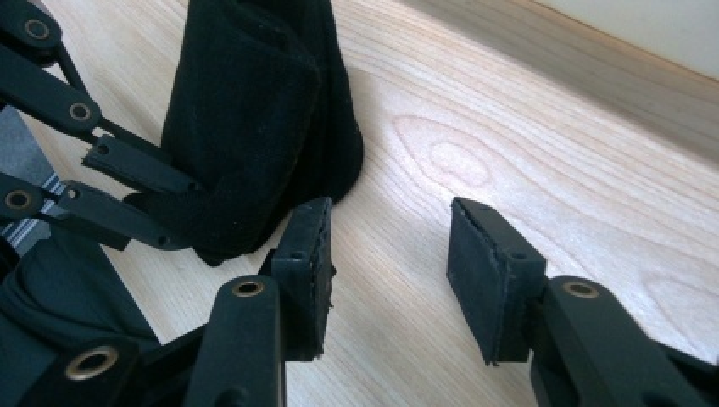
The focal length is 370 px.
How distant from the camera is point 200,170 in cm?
12.1

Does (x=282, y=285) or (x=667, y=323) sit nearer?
(x=282, y=285)

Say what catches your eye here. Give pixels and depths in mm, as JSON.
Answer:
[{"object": "cloth", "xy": [255, 109], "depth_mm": 107}]

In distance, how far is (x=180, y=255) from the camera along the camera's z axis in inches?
6.24

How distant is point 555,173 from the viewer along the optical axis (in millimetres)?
123

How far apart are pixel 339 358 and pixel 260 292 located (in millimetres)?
70

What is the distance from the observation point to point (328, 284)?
0.09m

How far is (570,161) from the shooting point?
12.3 centimetres

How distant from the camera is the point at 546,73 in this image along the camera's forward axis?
13.4 centimetres

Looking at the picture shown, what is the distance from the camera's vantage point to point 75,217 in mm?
110

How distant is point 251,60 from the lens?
100 mm

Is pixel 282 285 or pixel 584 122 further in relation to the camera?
pixel 584 122

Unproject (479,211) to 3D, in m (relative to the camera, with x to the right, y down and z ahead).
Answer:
(0.029, 0.002, 0.089)

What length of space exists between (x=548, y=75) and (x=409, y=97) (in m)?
0.05

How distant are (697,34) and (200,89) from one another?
144 millimetres

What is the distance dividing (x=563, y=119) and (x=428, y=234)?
0.06 meters

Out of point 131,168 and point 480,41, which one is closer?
point 131,168

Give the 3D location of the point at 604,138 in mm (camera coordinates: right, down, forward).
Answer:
(82, -22, 121)
